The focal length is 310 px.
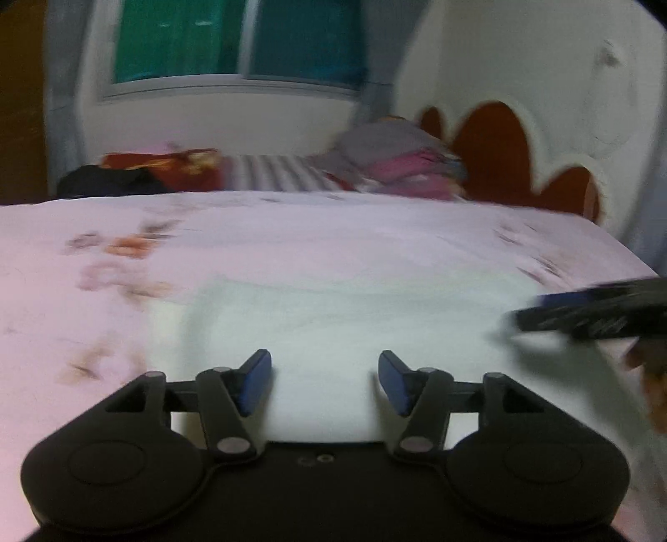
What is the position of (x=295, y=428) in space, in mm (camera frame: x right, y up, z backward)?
(-18, -79, -155)

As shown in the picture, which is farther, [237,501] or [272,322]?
[272,322]

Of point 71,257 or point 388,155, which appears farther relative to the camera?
point 388,155

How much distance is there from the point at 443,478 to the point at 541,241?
1.952 feet

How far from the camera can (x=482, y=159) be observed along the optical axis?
51.66 inches

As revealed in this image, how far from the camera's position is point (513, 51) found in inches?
39.62

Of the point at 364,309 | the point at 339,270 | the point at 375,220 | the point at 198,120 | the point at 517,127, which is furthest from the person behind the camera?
the point at 198,120

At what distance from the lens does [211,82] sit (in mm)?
1342

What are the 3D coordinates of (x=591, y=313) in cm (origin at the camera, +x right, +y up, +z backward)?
(19.0, -2.2, -16.3)

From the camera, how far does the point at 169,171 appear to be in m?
0.97

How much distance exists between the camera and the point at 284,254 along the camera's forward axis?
0.30m

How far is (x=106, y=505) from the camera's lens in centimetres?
3.4

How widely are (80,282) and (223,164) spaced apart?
1.39 metres

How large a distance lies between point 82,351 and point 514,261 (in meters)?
0.50

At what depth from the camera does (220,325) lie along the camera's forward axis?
0.21 metres

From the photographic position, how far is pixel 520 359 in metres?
0.22

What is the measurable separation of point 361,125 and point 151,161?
43.44 inches

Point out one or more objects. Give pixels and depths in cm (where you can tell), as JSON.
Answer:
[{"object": "pale white garment", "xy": [333, 316], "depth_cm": 23.8}, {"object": "red-brown scalloped headboard", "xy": [497, 141], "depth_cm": 120.5}, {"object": "pink flowered bedsheet", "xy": [83, 250], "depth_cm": 23.8}, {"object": "window", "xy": [237, 42]}]
